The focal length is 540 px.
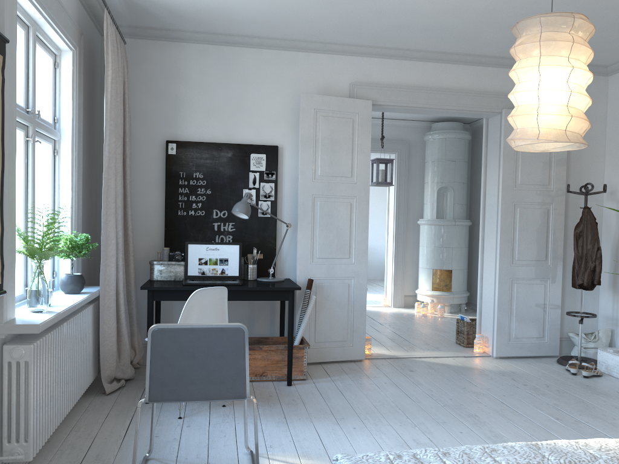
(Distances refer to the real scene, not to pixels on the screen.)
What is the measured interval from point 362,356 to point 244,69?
2.74 m

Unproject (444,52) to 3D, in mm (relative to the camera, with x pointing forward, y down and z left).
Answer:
(4840, -1713, -1220)

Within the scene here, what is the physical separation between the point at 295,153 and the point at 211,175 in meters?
0.76

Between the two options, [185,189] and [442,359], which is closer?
[185,189]

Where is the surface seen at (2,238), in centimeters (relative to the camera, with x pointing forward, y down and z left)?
(237, -2, 136)

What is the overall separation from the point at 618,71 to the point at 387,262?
164 inches

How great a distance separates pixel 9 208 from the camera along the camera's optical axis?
249cm

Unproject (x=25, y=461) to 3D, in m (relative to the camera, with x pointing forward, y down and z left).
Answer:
(2.47, 1.01, 1.31)

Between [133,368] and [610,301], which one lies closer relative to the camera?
[133,368]

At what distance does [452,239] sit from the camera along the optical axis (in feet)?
24.9

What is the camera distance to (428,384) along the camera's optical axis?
165 inches

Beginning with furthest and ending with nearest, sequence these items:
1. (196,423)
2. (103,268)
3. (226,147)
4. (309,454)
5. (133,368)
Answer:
(226,147)
(133,368)
(103,268)
(196,423)
(309,454)

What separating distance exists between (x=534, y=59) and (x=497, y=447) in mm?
1557

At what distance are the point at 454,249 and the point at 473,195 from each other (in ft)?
3.60

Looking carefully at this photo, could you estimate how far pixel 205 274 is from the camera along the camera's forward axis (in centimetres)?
428

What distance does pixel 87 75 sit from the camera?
3.99 metres

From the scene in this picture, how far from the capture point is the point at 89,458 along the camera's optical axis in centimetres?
276

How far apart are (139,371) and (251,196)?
1.72 meters

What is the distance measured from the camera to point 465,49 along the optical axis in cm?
478

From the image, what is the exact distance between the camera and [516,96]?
7.54 feet

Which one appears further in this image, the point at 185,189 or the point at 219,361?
the point at 185,189

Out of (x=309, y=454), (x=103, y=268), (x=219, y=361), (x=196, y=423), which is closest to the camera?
(x=219, y=361)

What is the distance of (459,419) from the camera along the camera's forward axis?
11.3 ft
